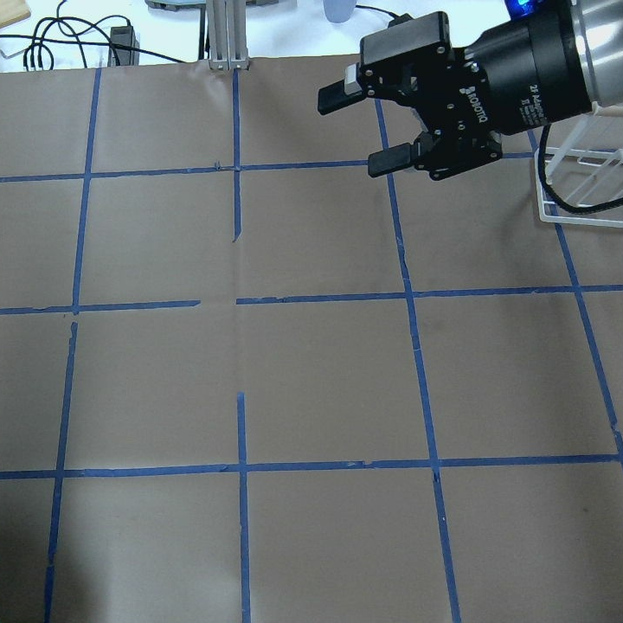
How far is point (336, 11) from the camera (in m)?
1.19
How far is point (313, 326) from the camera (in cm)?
86.2
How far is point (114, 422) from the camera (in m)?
0.82
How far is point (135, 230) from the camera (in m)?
0.94
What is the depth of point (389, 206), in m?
0.94
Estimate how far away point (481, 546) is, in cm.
73.3
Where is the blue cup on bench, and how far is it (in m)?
(337, 11), 1.190 m
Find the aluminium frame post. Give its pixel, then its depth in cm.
(228, 19), 97.4 cm
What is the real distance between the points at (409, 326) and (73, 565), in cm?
54.6
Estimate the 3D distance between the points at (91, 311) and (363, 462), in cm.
44.1
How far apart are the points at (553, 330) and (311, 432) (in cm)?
36.9
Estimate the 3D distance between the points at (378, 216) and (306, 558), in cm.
50.7
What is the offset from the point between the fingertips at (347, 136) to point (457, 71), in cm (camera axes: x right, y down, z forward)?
5.7, -1.8, -8.9
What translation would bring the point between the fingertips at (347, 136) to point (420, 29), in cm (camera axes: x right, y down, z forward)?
2.6, -3.8, -10.7
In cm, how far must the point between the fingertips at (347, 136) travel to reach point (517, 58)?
14.2
